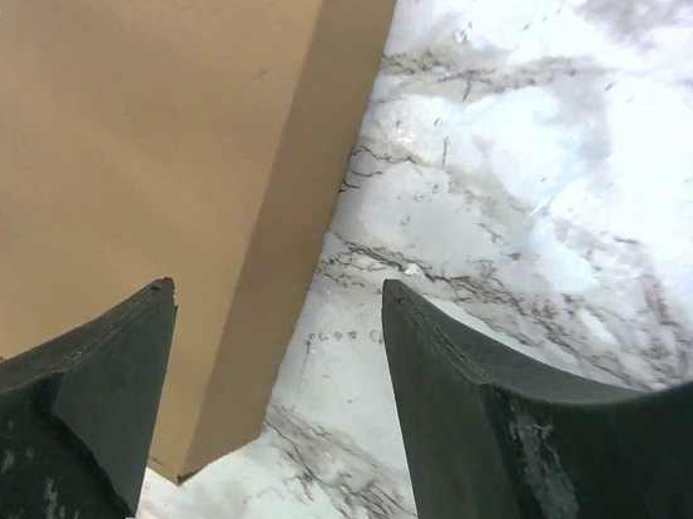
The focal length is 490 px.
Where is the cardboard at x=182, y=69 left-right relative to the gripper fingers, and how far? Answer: Estimate: 0.042 m to the left.
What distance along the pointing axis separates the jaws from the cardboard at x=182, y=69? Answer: 0.104 m ahead.
